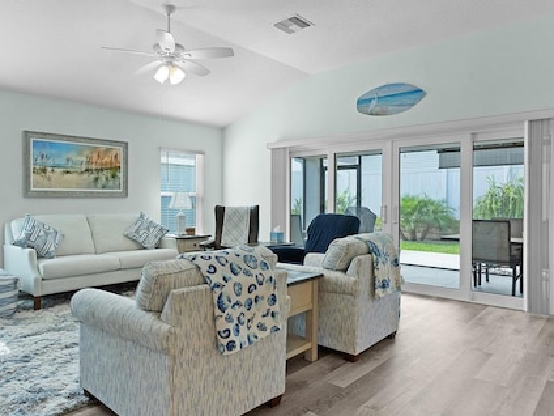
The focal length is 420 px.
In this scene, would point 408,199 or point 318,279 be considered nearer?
point 318,279

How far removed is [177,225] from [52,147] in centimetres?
230

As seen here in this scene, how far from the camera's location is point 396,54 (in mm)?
5315

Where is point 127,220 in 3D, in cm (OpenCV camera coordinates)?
(-209, 17, 564)

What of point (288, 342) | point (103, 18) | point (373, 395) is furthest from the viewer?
point (103, 18)

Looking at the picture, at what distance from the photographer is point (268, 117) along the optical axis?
669cm

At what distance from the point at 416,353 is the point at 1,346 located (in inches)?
126

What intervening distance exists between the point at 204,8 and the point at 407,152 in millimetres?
3013

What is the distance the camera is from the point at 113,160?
19.0 feet

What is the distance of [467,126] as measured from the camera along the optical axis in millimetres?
4873

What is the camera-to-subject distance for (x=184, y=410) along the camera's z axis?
1.84 metres

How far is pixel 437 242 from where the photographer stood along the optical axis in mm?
5258

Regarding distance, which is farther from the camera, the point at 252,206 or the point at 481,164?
the point at 252,206

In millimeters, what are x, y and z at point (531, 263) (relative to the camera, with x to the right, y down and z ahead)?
(2593, 568, 4518)

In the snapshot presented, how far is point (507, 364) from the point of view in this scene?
314 cm

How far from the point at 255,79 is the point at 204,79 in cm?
75

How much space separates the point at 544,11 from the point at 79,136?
546 centimetres

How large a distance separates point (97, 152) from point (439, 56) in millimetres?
4528

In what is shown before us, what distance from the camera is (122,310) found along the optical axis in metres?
1.96

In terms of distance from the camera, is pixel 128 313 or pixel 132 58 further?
pixel 132 58

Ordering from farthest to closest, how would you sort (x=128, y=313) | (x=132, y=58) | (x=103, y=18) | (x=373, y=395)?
(x=132, y=58), (x=103, y=18), (x=373, y=395), (x=128, y=313)

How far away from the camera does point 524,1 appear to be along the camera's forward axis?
4.07 m

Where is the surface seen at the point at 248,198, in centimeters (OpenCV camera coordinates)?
(-49, -17, 703)
